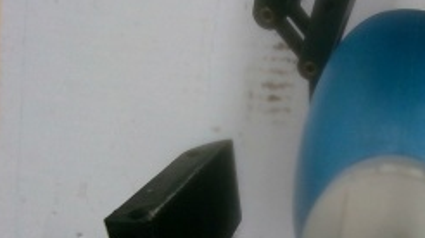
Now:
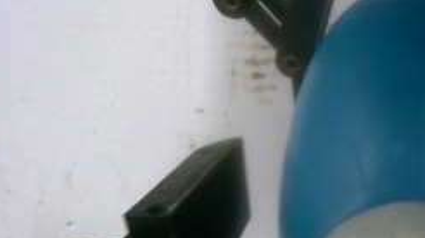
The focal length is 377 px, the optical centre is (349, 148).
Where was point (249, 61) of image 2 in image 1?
[266, 84]
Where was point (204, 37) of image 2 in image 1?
[225, 61]
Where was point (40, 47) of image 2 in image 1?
[72, 64]
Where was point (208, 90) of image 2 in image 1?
[225, 110]
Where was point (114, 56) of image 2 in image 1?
[140, 75]
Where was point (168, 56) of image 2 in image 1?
[190, 77]
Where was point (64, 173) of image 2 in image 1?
[80, 184]
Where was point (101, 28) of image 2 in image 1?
[130, 49]
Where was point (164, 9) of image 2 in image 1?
[191, 34]
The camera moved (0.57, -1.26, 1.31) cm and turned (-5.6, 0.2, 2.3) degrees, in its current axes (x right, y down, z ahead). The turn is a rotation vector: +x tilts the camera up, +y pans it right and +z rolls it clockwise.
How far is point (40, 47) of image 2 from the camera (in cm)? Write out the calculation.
Match in image 1: (72, 64)
Lens distortion: small
With the camera's turn undone = (72, 64) rotated by (5.6, -0.2, -2.3) degrees = (59, 36)
Shift in x = 59 - 40 = 19 px
Pixels from centre = 59 - 349 = -290 px
Depth = (focal length × move right - pixels from centre × move ahead) / shift = (377 × 0.57 - (-290) × 1.31) / 19 = (214.89 - (-379.9)) / 19 = 594.79 / 19 = 31.3 cm
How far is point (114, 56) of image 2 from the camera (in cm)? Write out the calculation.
Match in image 1: (140, 75)
Lens distortion: small
With the camera's turn undone = (140, 75) rotated by (5.6, -0.2, -2.3) degrees = (130, 45)
Shift in x = 130 - 114 = 16 px
Pixels from centre = 130 - 349 = -219 px
Depth = (focal length × move right - pixels from centre × move ahead) / shift = (377 × 0.57 - (-219) × 1.31) / 16 = (214.89 - (-286.89)) / 16 = 501.78 / 16 = 31.4 cm
